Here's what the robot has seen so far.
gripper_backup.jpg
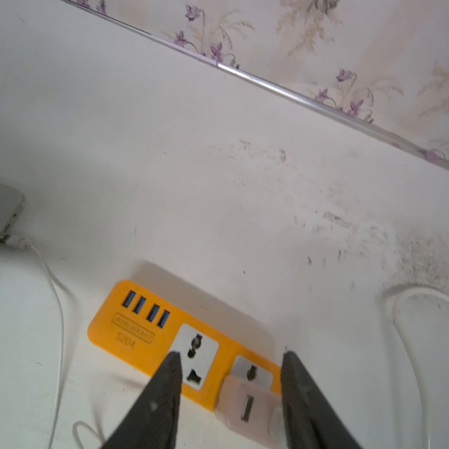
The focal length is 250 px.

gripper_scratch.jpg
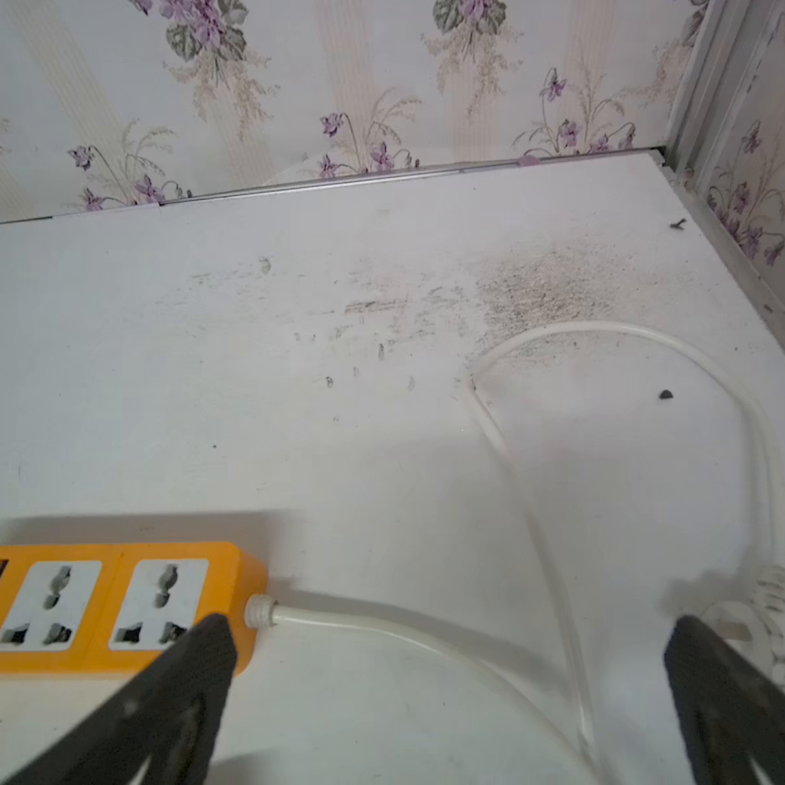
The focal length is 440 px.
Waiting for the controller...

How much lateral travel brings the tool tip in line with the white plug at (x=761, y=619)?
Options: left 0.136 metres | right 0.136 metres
right 0.136 metres
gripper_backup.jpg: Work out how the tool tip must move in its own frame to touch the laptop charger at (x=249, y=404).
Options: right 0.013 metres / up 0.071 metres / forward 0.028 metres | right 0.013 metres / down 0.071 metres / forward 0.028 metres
right 0.013 metres / down 0.071 metres / forward 0.028 metres
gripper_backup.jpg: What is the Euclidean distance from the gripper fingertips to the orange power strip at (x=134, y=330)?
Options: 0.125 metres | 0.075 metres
0.125 metres
